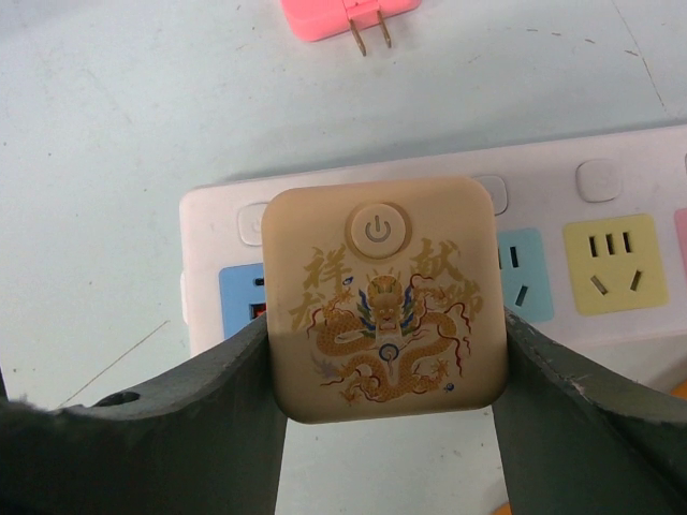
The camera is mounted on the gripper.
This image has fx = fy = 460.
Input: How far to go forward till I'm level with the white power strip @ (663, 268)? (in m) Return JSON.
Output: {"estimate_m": 0.021}
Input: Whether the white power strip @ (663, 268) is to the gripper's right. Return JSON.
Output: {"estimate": true}
